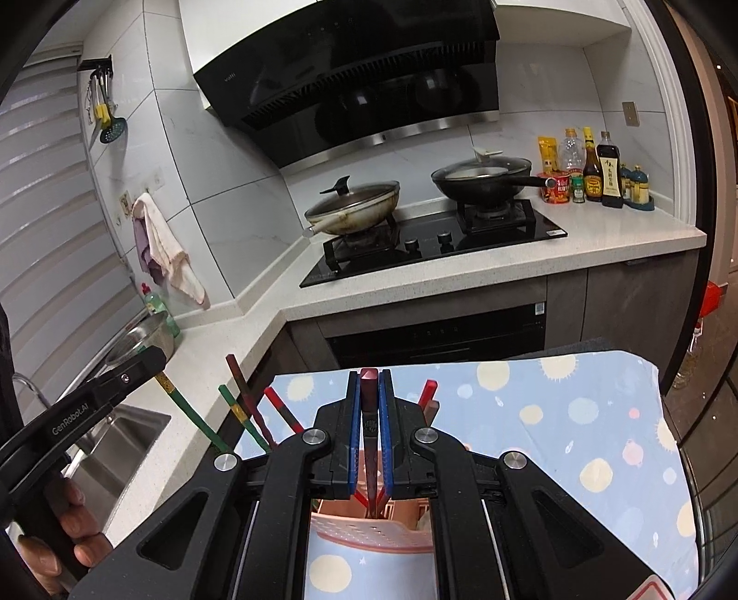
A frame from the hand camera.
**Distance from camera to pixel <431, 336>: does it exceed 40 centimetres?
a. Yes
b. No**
a

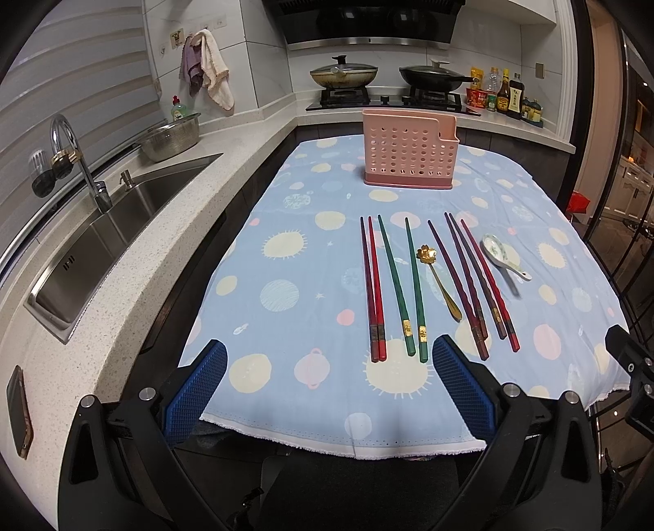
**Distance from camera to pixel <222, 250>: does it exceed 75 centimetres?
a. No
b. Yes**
a

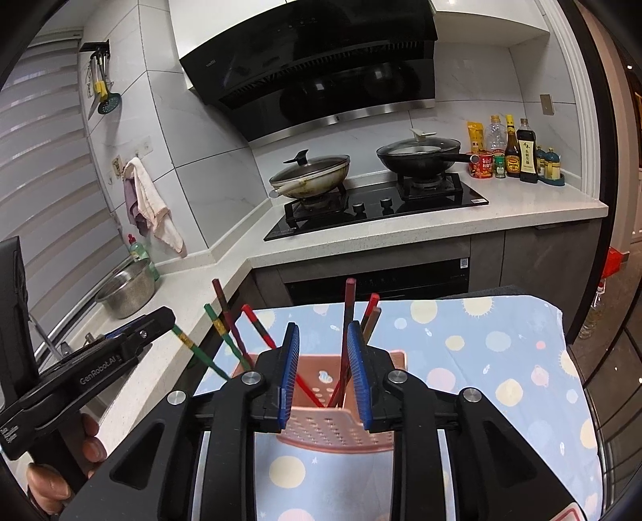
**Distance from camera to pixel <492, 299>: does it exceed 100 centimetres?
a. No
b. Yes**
a

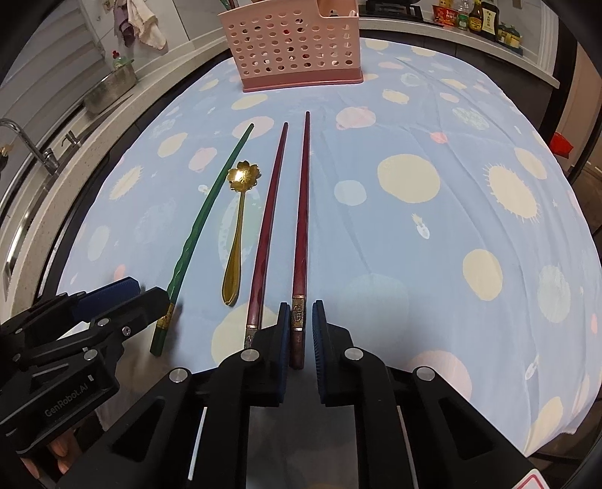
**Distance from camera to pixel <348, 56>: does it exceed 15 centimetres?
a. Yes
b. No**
a

